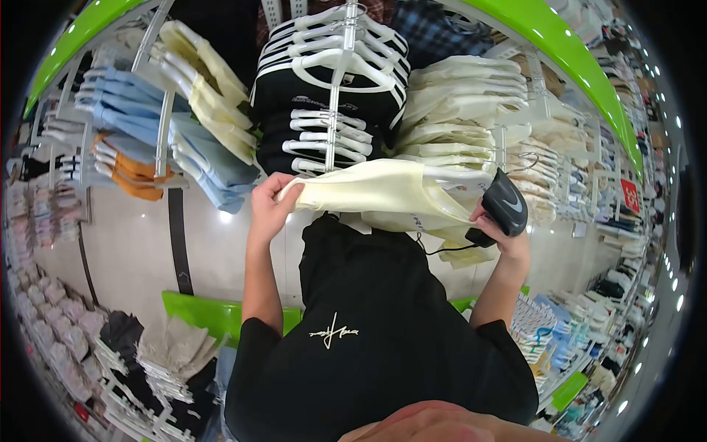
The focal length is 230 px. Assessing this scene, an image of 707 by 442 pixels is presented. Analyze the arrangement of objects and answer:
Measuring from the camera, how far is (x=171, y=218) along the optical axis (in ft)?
4.464

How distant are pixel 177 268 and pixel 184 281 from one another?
0.120 m

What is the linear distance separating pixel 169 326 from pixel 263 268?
86.8cm

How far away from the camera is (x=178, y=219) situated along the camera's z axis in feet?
4.496

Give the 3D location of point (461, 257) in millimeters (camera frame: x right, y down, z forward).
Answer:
(283, 94, 521)

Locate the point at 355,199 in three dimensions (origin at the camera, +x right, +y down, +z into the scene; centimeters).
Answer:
(1.1, -3.9, 41.2)

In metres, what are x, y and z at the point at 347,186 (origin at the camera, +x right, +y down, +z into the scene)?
(-0.003, -0.059, 0.386)

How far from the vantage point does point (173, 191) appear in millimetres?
1335

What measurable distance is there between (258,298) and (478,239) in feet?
1.474

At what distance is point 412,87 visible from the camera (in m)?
0.573

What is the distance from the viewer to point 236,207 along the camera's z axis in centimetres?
64.5

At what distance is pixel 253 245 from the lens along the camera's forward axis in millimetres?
390

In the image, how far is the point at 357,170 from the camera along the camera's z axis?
1.181 ft

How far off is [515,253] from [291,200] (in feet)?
1.323

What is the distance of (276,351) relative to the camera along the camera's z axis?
1.344 ft

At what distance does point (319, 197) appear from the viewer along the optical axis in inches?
16.95
